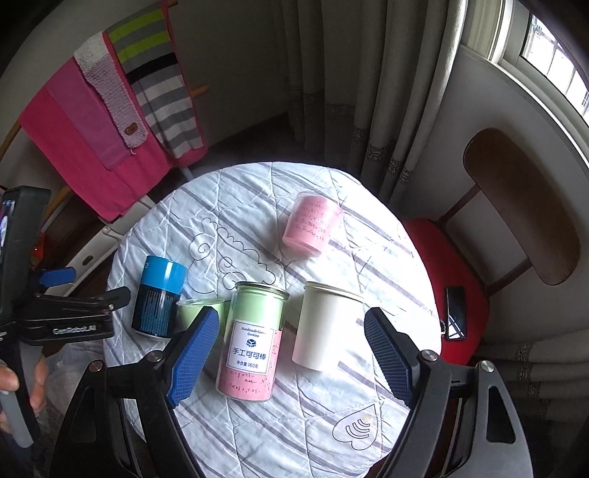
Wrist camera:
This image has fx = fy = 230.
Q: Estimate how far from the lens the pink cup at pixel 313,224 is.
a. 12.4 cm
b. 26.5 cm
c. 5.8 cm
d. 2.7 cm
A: b. 26.5 cm
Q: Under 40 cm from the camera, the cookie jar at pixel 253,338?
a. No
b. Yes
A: b. Yes
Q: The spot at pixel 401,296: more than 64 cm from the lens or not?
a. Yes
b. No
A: b. No
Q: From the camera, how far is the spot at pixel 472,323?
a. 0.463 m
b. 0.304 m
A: a. 0.463 m
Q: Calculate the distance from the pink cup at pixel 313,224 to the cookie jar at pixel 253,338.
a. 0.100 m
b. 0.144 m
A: b. 0.144 m
